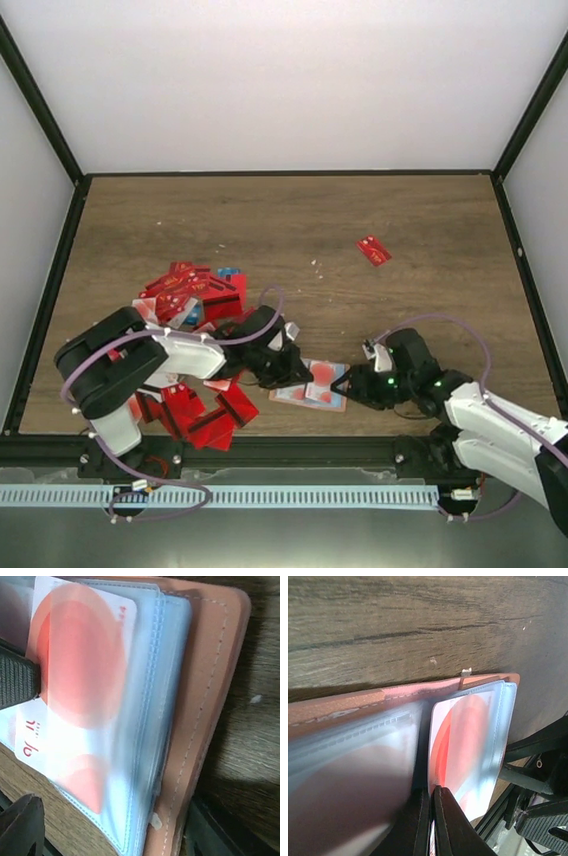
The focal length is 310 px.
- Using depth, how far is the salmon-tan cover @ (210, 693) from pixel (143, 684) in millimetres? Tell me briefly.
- Going straight from the salmon-tan cover @ (210, 693) to pixel (143, 684) covers 19 mm.
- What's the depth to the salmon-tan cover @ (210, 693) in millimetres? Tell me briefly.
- Relative to the camera, the salmon-tan cover @ (210, 693) sits at a depth of 78 mm.
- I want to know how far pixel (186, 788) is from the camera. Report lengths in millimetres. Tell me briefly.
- Measured from the camera, pixel (186, 788) is 90 mm away.
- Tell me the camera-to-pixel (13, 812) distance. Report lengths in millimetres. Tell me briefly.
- Pixel (13, 812) is at a depth of 78 mm.
